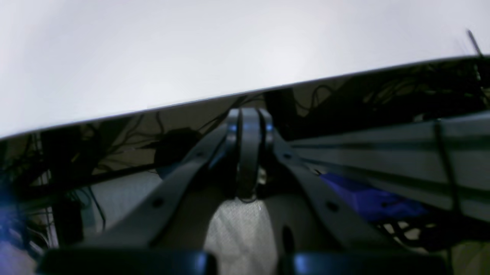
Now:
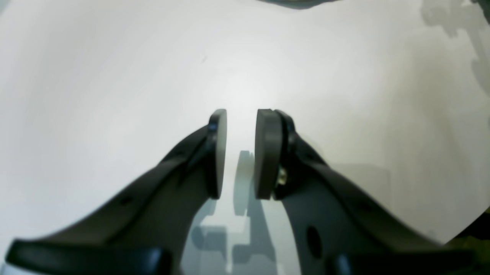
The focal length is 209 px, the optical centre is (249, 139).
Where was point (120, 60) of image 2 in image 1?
out of view
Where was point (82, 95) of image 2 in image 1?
out of view
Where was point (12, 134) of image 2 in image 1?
out of view
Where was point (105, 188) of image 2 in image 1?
out of view
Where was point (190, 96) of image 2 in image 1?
out of view
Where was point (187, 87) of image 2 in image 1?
out of view
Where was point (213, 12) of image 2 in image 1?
out of view
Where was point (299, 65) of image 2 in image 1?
out of view
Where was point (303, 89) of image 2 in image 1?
out of view
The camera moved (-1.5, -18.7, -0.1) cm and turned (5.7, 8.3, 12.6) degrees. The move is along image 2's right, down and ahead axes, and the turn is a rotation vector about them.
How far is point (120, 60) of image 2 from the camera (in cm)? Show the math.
Match in image 1: out of view, so can't triangulate
Estimated depth ≈ 16.2 cm
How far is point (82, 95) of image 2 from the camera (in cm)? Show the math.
Match in image 1: out of view, so can't triangulate
Estimated depth ≈ 15.9 cm
